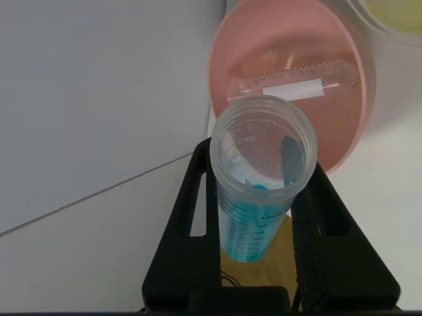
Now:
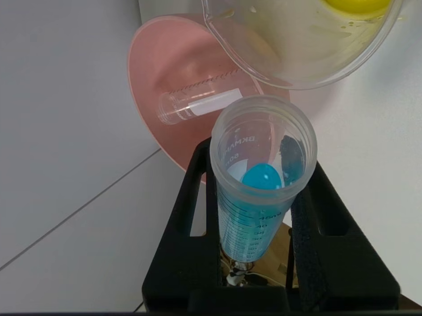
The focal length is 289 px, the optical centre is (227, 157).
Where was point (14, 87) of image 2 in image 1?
[105, 42]
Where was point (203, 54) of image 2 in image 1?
[285, 47]
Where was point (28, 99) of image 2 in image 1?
[111, 57]
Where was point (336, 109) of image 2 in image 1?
[415, 119]
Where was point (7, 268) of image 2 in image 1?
[40, 222]
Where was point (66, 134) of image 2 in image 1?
[131, 102]
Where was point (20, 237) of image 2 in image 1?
[60, 193]
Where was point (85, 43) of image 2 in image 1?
[173, 20]
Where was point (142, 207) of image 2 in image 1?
[172, 203]
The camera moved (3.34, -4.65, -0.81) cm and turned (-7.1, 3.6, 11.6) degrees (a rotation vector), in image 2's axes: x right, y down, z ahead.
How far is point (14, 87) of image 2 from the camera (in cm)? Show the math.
Match in image 1: (105, 42)
Lens distortion: small
Without the rotation = (105, 42) rotated by (7.1, -3.6, -11.6) degrees = (49, 26)
Shift in y = 26 - 87 = -61 px
Pixels from centre = 26 - 157 = -131 px
Depth = (focal length * move down - pixels from centre * move ahead) / shift = (289 * (-4.65) - (-131) * (-0.81)) / (-61) = (-1343.85 - 106.11) / (-61) = -1449.96 / (-61) = 23.8 cm
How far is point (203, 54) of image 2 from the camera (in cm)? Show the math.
Match in image 1: (285, 47)
Lens distortion: small
Without the rotation = (285, 47) rotated by (7.1, -3.6, -11.6) degrees = (241, -3)
Shift in y = -3 - 54 = -57 px
Pixels from centre = -3 - 157 = -160 px
Depth = (focal length * move down - pixels from centre * move ahead) / shift = (289 * (-4.65) - (-160) * (-0.81)) / (-57) = (-1343.85 - 129.6) / (-57) = -1473.45 / (-57) = 25.9 cm
